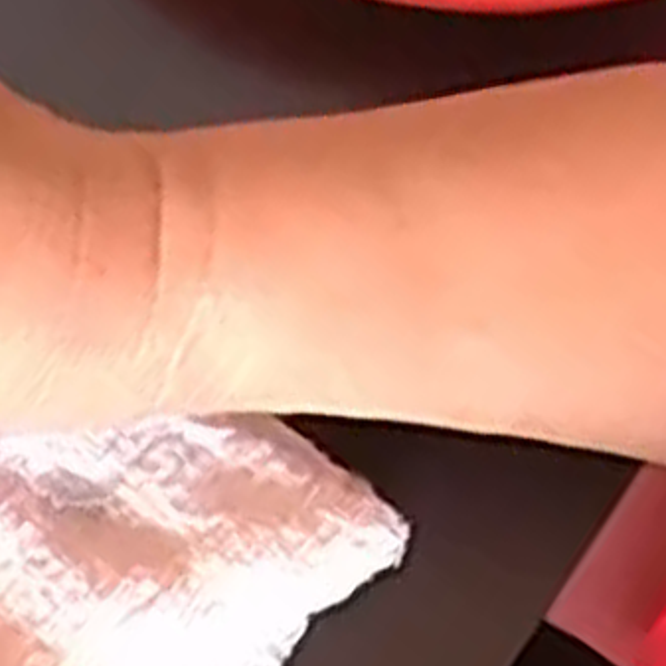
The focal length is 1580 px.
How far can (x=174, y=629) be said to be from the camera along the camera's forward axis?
281 millimetres

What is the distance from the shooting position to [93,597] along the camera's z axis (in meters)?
0.28

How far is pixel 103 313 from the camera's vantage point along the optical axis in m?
0.23

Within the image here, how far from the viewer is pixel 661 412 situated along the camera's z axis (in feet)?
0.97

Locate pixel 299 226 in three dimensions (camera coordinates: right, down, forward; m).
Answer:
(-0.005, -0.017, 0.250)

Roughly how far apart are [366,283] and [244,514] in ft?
0.20

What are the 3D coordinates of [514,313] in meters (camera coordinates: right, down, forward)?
(0.031, -0.003, 0.272)

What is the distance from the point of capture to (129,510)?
0.30 m

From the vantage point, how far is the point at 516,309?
0.891ft

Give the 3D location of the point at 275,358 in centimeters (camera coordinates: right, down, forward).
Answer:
(-0.9, 0.4, 25.3)

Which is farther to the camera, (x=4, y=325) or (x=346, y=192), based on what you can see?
(x=346, y=192)

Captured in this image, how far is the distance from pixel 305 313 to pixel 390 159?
1.35 inches

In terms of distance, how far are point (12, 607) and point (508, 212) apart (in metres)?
0.11

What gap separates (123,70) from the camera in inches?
17.13

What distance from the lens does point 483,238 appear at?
0.27 metres

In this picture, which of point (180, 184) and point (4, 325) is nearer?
point (4, 325)

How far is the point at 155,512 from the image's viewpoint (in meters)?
0.30

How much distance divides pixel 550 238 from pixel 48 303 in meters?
0.09
